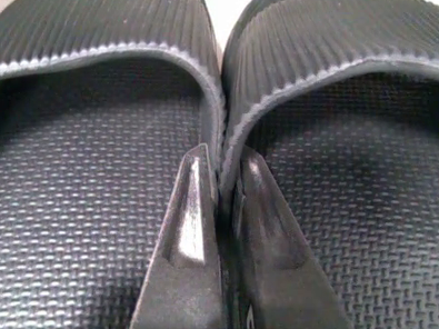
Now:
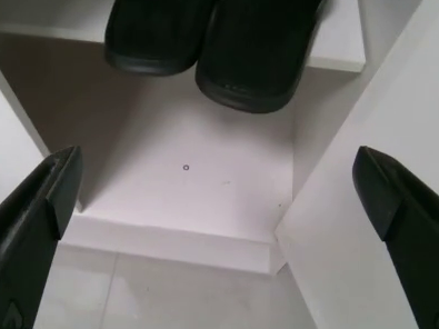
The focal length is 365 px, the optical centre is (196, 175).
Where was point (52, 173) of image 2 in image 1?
on the gripper
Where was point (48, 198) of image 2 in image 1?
on the gripper
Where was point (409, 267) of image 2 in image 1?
on the gripper
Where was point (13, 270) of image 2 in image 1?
on the gripper
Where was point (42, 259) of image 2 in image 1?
on the gripper
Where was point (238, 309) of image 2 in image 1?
out of view
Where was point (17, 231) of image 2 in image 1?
on the gripper
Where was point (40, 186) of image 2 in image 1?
on the gripper
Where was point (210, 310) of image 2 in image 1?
out of view
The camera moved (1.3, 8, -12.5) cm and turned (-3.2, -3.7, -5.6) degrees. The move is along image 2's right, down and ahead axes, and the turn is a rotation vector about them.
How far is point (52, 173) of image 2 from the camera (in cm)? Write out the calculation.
Match in image 1: it moves with the camera, so can't triangulate
Estimated depth ~ 10.4 cm
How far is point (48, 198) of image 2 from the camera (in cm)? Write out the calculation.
Match in image 1: it moves with the camera, so can't triangulate
Estimated depth ~ 9.7 cm
